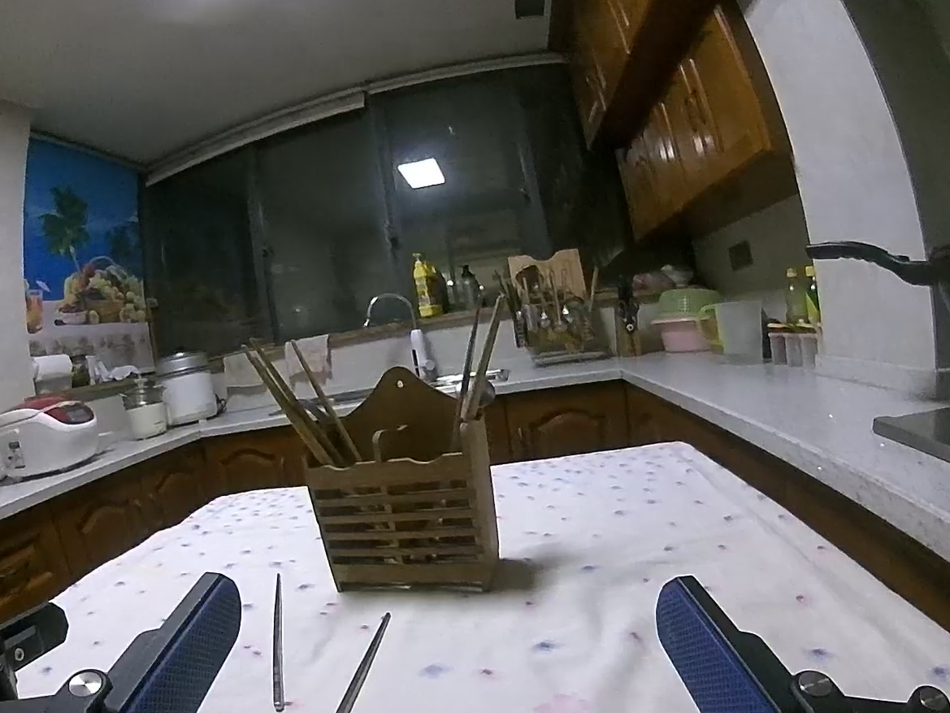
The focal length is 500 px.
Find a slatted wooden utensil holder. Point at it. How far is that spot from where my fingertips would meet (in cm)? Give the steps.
Where the fingertips would meet: pixel (449, 570), depth ~ 12.9 cm
Slatted wooden utensil holder: pixel (401, 521), depth ~ 39.9 cm
Ahead = object depth - fingertip depth = 39.9 - 12.9 = 27.0 cm
Right of the fingertips ~ -3.7 cm
Down from the fingertips ~ 3.5 cm
Straight-line distance = sqrt(ahead**2 + right**2 + down**2) = sqrt(27.0**2 + (-3.7)**2 + 3.5**2) = 27.5 cm
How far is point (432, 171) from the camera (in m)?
2.051
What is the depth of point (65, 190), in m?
1.596
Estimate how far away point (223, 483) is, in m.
1.639
